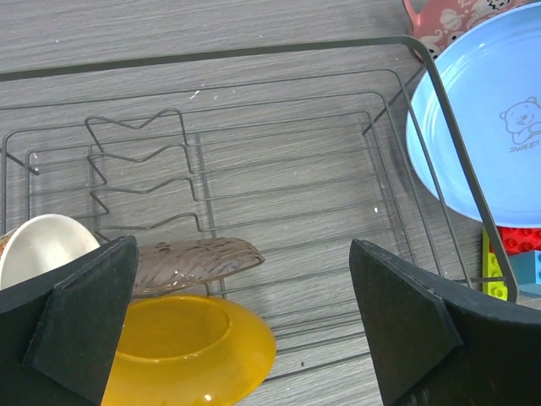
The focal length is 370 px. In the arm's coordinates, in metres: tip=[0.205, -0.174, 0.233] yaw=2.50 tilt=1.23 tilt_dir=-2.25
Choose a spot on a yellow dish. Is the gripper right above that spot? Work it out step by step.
Yellow dish: pixel (194, 357)
Spot straight below the gripper: (221, 294)
Offset right in the picture ≈ -0.018 m
Offset up in the picture ≈ -0.046 m
Picture right, in the arm's axes = (cos(yaw), sin(yaw)) = (cos(2.50), sin(2.50)) = (-0.801, 0.598)
Picture up, in the arm's axes = (-sin(yaw), cos(yaw)) = (-0.598, -0.801)
Move = offset right * picture right + offset up * picture up = -0.018 * (-0.801, 0.598) + (-0.046) * (-0.598, -0.801) = (0.042, 0.026) m
Goal = tip + move = (0.205, -0.174) + (0.042, 0.026) = (0.247, -0.148) m
Distance to move = sqrt(0.042^2 + 0.026^2) = 0.049 m
Lined up (within 0.02 m)? 0.049 >= 0.02, so no
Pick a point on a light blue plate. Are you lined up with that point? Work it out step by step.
Light blue plate: pixel (523, 68)
Spot straight below the gripper: (221, 294)
Offset right in the picture ≈ 0.277 m
Offset up in the picture ≈ 0.203 m
Picture right, in the arm's axes = (cos(yaw), sin(yaw)) = (cos(2.50), sin(2.50)) = (-0.801, 0.598)
Picture up, in the arm's axes = (-sin(yaw), cos(yaw)) = (-0.598, -0.801)
Move = offset right * picture right + offset up * picture up = 0.277 * (-0.801, 0.598) + 0.203 * (-0.598, -0.801) = (-0.343, 0.003) m
Goal = tip + move = (0.205, -0.174) + (-0.343, 0.003) = (-0.138, -0.171) m
Distance to move = sqrt((-0.343)^2 + 0.003^2) = 0.343 m
Lined up (within 0.02 m)? 0.343 >= 0.02, so no
